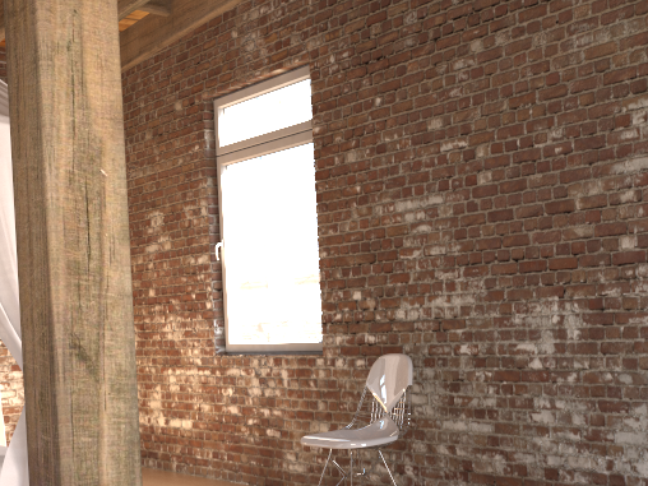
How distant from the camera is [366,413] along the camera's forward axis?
6493 millimetres

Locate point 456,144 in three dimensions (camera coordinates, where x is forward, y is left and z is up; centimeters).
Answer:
(589, -68, 50)

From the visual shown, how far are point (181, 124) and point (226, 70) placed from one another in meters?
0.70

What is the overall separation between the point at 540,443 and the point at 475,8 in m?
2.20

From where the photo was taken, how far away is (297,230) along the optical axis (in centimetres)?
721

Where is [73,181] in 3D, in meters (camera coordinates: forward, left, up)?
(3.64, 0.81, 0.19)

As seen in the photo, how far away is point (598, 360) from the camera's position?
511 centimetres

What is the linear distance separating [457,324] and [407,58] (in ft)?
4.86

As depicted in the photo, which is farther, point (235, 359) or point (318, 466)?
point (235, 359)

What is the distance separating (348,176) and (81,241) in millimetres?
3160

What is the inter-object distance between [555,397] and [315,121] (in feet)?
7.99

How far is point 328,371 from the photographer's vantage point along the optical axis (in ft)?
22.3

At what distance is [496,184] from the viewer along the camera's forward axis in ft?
18.6

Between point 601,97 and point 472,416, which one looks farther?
point 472,416

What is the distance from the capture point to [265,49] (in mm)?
7332

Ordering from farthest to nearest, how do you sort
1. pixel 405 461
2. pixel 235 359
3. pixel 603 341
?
pixel 235 359 → pixel 405 461 → pixel 603 341

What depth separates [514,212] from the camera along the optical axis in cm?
556

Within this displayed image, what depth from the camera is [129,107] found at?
8.90m

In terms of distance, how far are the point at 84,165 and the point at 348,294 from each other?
3.15m

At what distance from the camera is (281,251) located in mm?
7365

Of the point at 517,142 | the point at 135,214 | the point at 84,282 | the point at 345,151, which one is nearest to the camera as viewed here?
the point at 84,282

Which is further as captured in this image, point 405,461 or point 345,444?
point 405,461

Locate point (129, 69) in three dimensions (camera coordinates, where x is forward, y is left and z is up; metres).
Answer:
(8.90, 1.52, 1.34)
